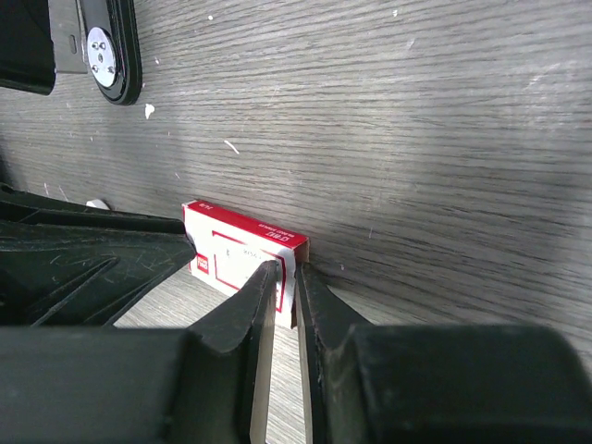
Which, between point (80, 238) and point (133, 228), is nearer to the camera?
point (80, 238)

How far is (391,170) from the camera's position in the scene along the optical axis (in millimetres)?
113

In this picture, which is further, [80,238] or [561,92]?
[80,238]

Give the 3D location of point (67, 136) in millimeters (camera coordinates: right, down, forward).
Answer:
(-169, -68, 272)

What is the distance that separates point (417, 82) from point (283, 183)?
63 mm

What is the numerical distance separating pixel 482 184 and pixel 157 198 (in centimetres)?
17.4

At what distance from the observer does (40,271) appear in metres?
0.149

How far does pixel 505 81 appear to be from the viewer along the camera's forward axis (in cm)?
8.7

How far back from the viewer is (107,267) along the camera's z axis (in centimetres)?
16.3

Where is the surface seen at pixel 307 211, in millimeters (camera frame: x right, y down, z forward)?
(6, -6, 141)

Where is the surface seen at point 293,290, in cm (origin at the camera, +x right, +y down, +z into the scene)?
(0.1, 2.6, 14.6)

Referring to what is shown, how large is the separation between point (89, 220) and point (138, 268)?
32 mm

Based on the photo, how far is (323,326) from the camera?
0.082 meters

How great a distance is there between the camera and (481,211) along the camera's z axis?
0.100 m

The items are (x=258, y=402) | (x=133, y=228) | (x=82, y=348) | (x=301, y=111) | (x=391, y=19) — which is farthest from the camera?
(x=133, y=228)

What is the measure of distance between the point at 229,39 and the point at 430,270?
0.370ft

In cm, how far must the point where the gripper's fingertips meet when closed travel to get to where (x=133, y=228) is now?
8.2

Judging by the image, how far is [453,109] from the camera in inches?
3.81

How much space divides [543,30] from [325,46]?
59 mm

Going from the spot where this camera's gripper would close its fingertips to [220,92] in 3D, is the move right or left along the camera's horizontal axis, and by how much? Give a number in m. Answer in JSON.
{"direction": "left", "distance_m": 0.027}

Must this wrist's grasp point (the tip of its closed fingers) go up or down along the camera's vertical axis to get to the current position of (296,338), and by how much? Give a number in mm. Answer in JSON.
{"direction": "down", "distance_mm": 34}

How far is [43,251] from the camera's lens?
0.481 ft

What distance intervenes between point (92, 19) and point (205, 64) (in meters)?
0.082

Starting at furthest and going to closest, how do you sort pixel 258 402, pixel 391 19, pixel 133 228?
pixel 133 228 → pixel 391 19 → pixel 258 402

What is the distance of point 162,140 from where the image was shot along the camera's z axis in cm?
19.1

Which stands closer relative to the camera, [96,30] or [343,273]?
[343,273]

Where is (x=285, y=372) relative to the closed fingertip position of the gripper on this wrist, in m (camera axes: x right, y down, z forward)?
(-0.001, 0.056, 0.033)
